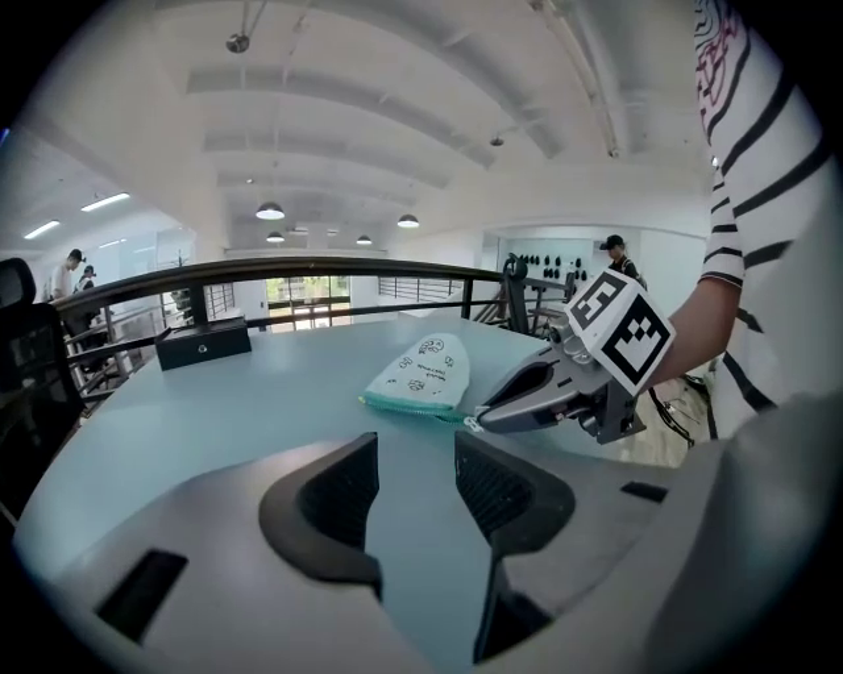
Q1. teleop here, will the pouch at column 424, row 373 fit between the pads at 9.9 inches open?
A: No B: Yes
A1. B

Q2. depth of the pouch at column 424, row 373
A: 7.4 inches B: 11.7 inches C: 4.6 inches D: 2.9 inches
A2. B

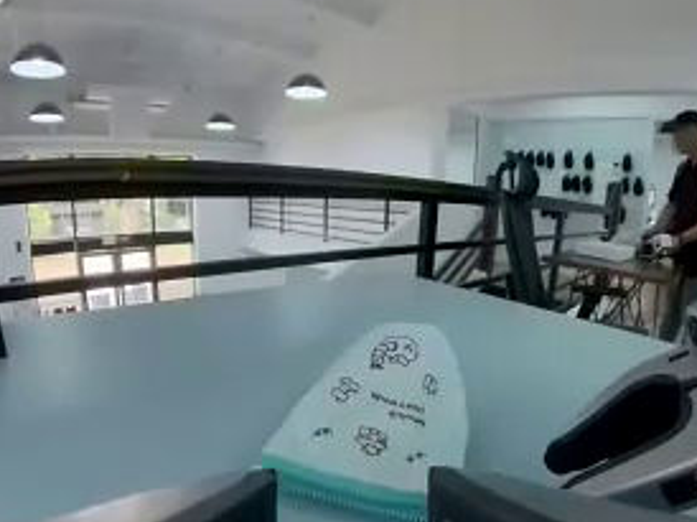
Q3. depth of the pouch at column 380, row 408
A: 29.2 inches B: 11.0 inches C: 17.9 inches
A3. B

